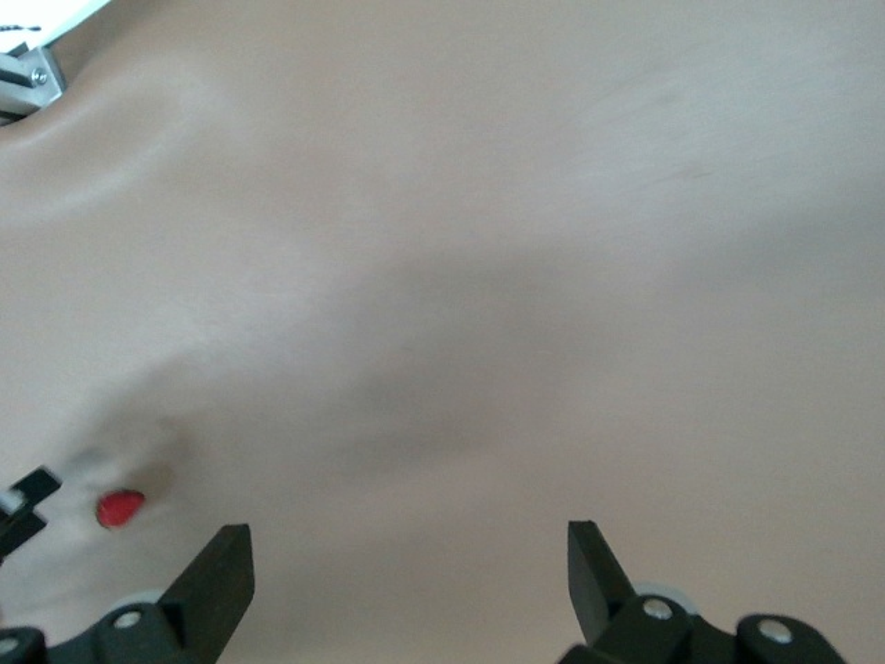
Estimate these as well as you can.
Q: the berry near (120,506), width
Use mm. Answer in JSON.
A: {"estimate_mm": 39}
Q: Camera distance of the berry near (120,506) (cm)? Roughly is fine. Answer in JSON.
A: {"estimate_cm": 48}
